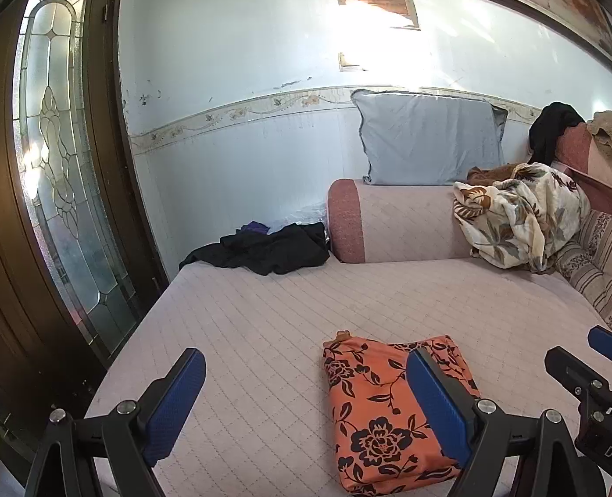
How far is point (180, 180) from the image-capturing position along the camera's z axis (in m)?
1.004

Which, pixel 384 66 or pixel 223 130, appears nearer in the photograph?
pixel 384 66

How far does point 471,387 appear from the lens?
0.293 m

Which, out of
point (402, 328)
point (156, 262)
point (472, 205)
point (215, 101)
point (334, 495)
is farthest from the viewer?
point (156, 262)

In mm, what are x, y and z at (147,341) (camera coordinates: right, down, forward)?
(-373, 209, 528)

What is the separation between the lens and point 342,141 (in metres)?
0.914

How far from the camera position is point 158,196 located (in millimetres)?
1033

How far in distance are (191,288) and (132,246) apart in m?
0.416

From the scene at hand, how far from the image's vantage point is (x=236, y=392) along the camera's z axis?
0.392m

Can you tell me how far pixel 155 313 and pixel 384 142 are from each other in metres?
0.857

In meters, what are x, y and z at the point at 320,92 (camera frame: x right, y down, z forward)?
(0.053, -0.560, 0.849)

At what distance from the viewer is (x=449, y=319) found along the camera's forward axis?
1.645 ft

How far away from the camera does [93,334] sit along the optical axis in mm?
659

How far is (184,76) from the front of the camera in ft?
2.715

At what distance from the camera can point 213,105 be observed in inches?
34.70

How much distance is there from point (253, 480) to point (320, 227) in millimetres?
671

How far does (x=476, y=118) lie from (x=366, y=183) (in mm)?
482

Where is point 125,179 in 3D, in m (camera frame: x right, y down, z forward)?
(-0.693, -0.285, 0.853)

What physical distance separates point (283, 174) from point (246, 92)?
1.154 ft

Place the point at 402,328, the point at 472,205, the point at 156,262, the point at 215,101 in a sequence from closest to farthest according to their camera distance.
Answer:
the point at 402,328
the point at 472,205
the point at 215,101
the point at 156,262

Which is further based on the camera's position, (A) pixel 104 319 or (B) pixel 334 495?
(A) pixel 104 319

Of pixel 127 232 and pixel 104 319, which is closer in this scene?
pixel 104 319

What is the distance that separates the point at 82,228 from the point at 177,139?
50.2 cm
